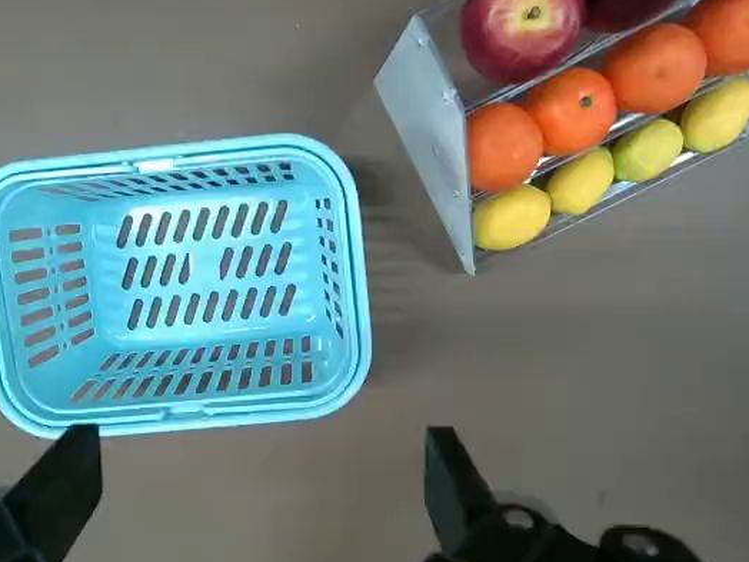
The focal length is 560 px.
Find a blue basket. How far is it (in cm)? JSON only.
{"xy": [176, 286], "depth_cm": 63.0}
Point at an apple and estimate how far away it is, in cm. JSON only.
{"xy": [523, 15], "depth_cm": 35.1}
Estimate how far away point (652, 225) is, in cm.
61.4
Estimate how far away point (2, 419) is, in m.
0.649
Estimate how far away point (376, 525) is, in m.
0.652
